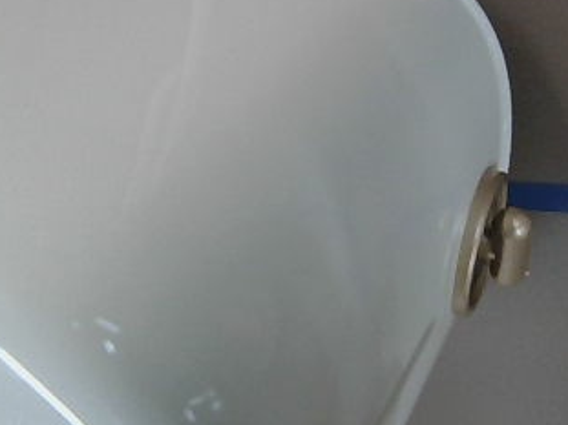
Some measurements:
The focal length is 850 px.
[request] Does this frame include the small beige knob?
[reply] yes
